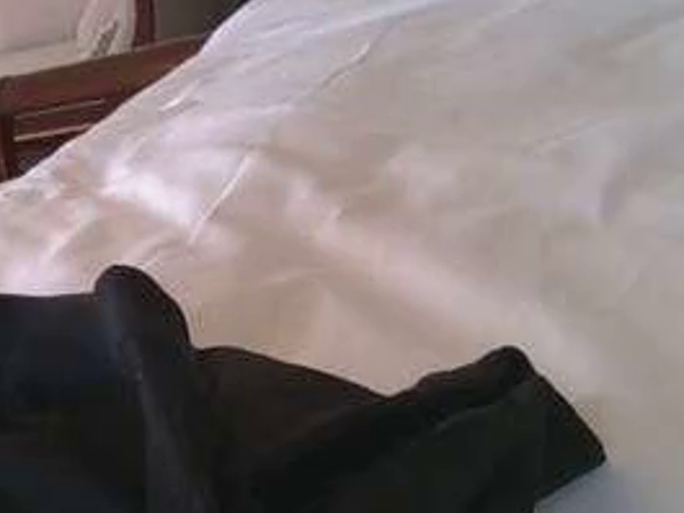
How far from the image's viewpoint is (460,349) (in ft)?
1.295

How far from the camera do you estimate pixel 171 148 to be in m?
0.784

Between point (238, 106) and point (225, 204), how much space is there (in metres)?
0.248

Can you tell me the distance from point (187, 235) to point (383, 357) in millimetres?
210

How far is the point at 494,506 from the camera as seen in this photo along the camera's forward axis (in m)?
0.274

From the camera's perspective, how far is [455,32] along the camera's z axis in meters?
0.871

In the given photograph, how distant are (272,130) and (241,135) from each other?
3.2cm

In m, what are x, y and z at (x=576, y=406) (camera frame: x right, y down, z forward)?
(0.075, 0.049, 0.342)

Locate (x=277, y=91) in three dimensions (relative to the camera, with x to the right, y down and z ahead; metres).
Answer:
(-0.054, -0.133, 0.843)

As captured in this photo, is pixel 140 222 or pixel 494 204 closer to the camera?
pixel 494 204

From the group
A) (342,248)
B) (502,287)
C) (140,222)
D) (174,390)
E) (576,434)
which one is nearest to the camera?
(174,390)

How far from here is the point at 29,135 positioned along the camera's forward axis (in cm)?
164.6

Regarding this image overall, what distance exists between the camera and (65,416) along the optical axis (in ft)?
1.045

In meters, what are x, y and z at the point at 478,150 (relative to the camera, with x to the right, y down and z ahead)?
(0.074, -0.058, 0.605)

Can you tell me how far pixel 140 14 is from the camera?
2.841 m

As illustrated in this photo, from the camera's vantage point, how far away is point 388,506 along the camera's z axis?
26.8 cm

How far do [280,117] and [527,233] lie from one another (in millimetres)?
319

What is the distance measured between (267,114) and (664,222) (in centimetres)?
38.0

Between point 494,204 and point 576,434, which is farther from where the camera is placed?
point 494,204

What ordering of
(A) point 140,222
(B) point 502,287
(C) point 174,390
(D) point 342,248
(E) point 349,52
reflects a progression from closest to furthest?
(C) point 174,390 → (B) point 502,287 → (D) point 342,248 → (A) point 140,222 → (E) point 349,52

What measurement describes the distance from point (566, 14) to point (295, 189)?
338 millimetres

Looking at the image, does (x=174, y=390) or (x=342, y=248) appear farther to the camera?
(x=342, y=248)

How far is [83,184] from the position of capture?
2.588 feet
